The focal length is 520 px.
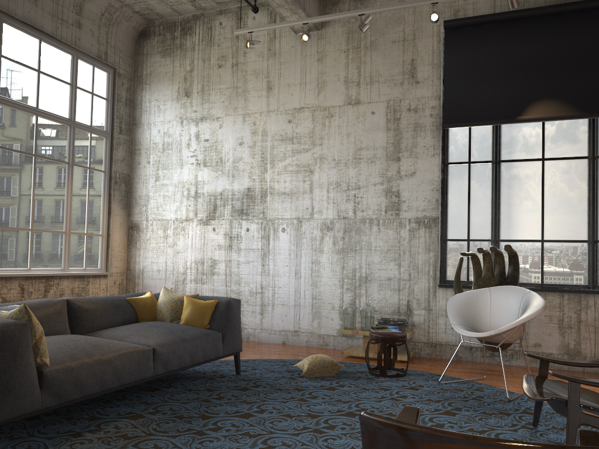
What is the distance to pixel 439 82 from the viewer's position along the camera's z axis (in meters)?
7.01

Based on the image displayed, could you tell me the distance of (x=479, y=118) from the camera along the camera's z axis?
266 inches

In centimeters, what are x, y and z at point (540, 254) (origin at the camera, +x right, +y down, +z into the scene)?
(304, 17, 655)

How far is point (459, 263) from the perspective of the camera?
6.19 metres

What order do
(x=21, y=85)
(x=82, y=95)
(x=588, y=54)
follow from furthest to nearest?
(x=82, y=95), (x=21, y=85), (x=588, y=54)

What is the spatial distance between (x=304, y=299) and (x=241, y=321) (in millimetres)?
1092

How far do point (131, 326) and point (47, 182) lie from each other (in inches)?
146

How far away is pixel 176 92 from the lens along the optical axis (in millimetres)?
8611

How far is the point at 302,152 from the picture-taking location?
771 cm

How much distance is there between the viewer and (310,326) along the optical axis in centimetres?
754

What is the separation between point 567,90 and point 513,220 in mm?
1709

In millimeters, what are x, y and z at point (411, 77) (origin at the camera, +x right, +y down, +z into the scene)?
(1546, -2261, 7154)

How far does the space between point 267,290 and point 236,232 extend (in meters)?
1.05

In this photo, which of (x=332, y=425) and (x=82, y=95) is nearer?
(x=332, y=425)

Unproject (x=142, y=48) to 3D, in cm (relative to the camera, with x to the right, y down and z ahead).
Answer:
(-270, -332, 892)

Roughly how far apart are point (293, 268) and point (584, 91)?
4.42 metres

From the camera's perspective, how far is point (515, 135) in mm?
6724

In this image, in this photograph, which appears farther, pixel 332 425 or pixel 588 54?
pixel 588 54

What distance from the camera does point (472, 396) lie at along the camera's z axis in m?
4.87

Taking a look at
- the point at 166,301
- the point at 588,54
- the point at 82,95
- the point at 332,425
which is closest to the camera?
the point at 332,425

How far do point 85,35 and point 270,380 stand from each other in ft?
19.9

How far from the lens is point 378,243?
284 inches

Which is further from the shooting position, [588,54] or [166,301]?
[588,54]
